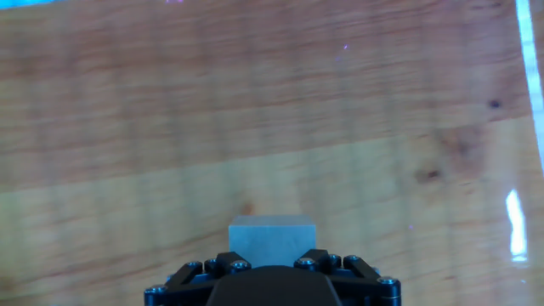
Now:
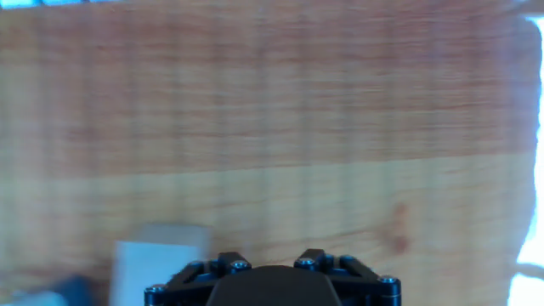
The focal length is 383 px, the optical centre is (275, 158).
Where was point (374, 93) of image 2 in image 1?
[201, 92]
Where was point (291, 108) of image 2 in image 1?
[116, 115]
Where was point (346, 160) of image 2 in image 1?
[180, 164]
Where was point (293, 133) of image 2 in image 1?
[121, 141]
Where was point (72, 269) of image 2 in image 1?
out of view
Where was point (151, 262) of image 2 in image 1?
out of view
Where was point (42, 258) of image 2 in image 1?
out of view
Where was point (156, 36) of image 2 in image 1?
out of view
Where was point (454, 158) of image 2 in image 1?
[291, 153]
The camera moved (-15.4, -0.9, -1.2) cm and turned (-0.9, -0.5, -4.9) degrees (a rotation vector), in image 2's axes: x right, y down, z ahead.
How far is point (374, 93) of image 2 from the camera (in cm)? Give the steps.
In image 1: (201, 92)
Lens distortion: small
With the camera's turn undone = (201, 92) rotated by (0.9, 0.5, 4.9) degrees = (210, 80)
Parallax in x = 210 - 374 = -164 px
Pixels from centre = 210 - 275 = -65 px
Depth = (focal length * move right - pixels from centre * move ahead) / parallax = (383 * (-15.4) - (-65) * (-1.2)) / (-164) = (-5898.2 - 78) / (-164) = -5976.2 / (-164) = 36.4 cm
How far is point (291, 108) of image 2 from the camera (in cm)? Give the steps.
In image 1: (116, 115)
Lens distortion: small
With the camera's turn undone = (116, 115) rotated by (0.9, 0.5, 4.9) degrees = (124, 96)
Parallax in x = 124 - 291 = -167 px
Pixels from centre = 124 - 275 = -151 px
Depth = (focal length * move right - pixels from centre * move ahead) / parallax = (383 * (-15.4) - (-151) * (-1.2)) / (-167) = (-5898.2 - 181.2) / (-167) = -6079.4 / (-167) = 36.4 cm
